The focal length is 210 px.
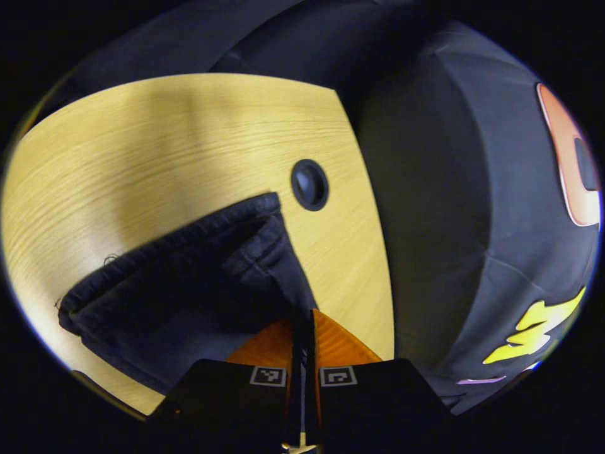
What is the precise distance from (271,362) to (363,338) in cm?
30.3

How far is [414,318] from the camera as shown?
0.385 m

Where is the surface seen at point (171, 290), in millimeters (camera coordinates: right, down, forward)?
(-80, 43, 98)

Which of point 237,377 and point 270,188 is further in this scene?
point 270,188

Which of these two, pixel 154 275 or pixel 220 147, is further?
pixel 220 147

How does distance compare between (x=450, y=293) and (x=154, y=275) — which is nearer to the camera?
(x=154, y=275)

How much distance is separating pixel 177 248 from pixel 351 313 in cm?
25.4

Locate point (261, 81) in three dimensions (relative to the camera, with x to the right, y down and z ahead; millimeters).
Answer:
(-46, -181, 161)

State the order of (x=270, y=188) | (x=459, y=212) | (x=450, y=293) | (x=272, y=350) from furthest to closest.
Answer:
(x=450, y=293) > (x=459, y=212) > (x=270, y=188) > (x=272, y=350)

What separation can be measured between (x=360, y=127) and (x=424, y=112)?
0.109 metres

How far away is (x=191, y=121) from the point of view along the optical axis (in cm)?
11.4

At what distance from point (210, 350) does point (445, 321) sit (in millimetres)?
464

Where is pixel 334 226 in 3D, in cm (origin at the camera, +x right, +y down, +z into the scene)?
(3.9, -0.1, 23.8)

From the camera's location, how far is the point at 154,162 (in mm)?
97

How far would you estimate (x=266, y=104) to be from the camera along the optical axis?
16.6 cm

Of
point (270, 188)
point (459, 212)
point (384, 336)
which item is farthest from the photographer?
point (384, 336)

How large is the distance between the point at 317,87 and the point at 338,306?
353 mm

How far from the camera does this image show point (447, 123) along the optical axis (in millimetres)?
175

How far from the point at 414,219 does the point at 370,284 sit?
14.3 cm

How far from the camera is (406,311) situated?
15.54 inches

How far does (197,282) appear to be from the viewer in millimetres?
110

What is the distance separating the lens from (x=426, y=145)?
0.217m

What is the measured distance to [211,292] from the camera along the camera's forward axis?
116mm
